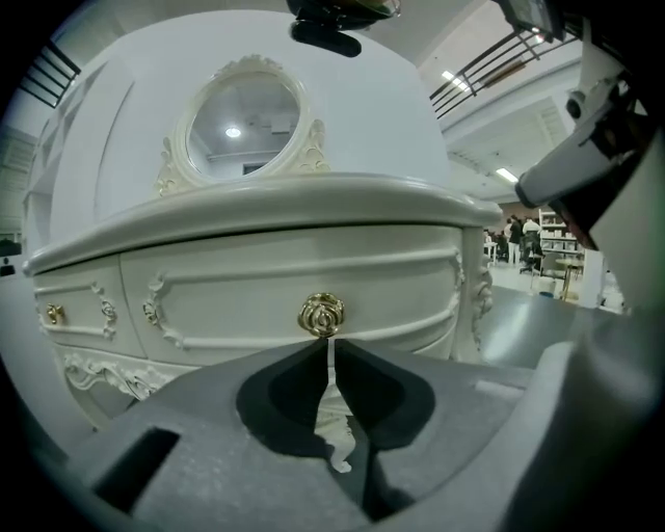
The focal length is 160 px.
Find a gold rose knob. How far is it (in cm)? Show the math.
Pixel: (322, 313)
Opposite edges: (311, 332), (334, 295)
Size in the image = √((334 - 311)² + (332 - 295)²) = 44 px
Actual size ≈ 3.3 cm
Depth = focal length · actual size / size in the image = 160 · 3.3 / 44 = 12.0 cm
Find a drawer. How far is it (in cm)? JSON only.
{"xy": [213, 299], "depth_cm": 11.1}
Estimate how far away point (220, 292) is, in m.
0.11
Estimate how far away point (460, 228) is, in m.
0.15
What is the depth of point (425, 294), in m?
0.13
